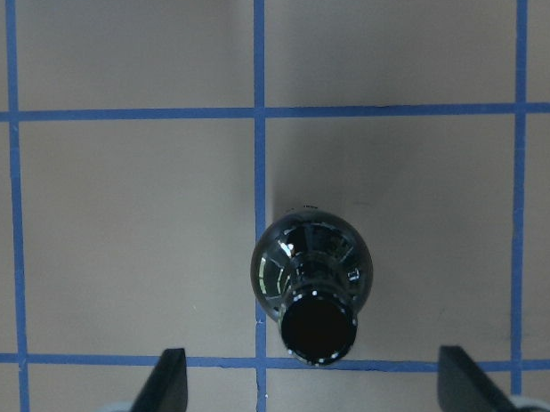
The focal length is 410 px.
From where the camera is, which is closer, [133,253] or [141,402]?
[141,402]

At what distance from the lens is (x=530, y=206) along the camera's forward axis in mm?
379

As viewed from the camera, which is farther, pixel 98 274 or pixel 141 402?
pixel 98 274

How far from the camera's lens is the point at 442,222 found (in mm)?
384

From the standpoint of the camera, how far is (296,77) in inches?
15.14

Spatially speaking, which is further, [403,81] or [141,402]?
[403,81]

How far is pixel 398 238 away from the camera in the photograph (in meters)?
0.39

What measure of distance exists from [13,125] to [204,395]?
1.055 ft

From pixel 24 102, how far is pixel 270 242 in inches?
12.21

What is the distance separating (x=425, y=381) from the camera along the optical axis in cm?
39.2

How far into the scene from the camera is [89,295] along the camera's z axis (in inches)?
15.95

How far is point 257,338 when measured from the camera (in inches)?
15.68

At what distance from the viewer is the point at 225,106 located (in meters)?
0.39

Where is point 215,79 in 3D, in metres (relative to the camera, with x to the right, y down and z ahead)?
(-0.056, -0.119, 0.388)

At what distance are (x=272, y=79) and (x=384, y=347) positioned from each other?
0.28 m

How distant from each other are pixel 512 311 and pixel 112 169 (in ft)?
1.32

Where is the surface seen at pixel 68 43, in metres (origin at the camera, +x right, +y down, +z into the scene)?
(-0.197, -0.156, 0.394)
